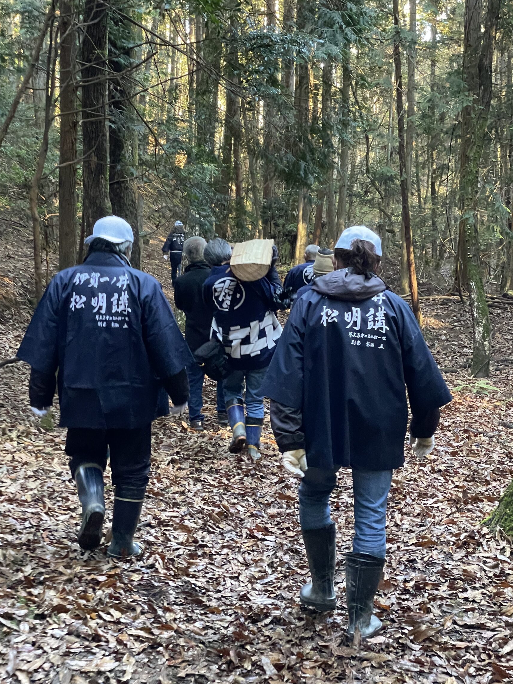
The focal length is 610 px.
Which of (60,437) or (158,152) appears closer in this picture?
(60,437)

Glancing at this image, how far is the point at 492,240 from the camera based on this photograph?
20813 millimetres

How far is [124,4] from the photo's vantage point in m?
8.54

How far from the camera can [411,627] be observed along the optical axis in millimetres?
3535

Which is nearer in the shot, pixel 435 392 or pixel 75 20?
pixel 435 392

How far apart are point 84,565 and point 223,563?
1.05 meters

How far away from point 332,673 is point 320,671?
2.5 inches

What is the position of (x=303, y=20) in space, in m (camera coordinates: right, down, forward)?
(0.79, -5.46, 10.24)

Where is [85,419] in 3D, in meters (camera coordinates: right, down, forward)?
(-1.09, 0.49, 3.88)

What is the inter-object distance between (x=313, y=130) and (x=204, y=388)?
495 centimetres

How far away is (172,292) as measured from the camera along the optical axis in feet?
61.2

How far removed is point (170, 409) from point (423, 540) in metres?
3.07

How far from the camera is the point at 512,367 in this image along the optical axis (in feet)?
42.3

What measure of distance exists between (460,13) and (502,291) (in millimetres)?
10225

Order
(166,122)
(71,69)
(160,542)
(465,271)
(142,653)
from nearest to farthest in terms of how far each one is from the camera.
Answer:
1. (142,653)
2. (160,542)
3. (71,69)
4. (166,122)
5. (465,271)

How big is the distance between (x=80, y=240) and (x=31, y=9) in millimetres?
3821

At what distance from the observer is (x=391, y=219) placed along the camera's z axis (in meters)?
22.9

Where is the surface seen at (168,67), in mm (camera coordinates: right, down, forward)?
(-5302, -16450, 36077)

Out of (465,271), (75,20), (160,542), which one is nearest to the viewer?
(160,542)

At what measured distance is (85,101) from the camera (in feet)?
27.0

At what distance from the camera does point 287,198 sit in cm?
2079

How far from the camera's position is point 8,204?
1926 cm
